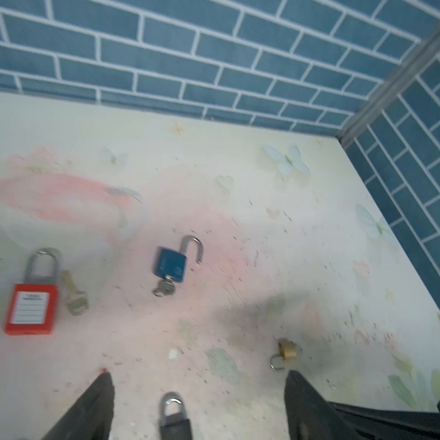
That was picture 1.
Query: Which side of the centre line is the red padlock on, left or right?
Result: Left
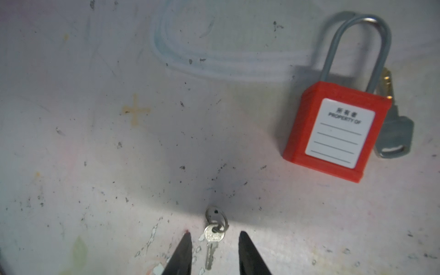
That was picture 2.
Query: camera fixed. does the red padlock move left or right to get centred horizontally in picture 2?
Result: Left
